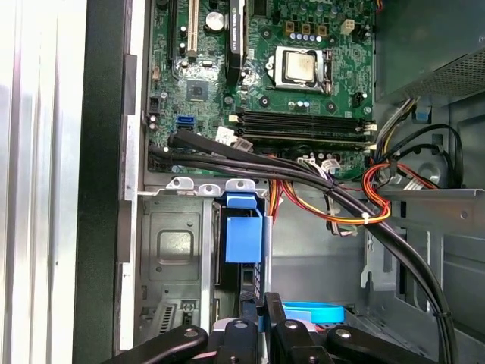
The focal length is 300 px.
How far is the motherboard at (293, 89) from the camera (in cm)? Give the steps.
Real span ≈ 24.7 cm
Endpoints: (148, 89), (373, 89)
Span in pixels = 373 - 148 = 225 px
Depth = focal length * real span / span in pixels = 300 * 24.7 / 225 = 32.9 cm
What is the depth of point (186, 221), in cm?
31.8
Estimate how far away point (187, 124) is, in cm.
30.3
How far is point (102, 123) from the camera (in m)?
0.147
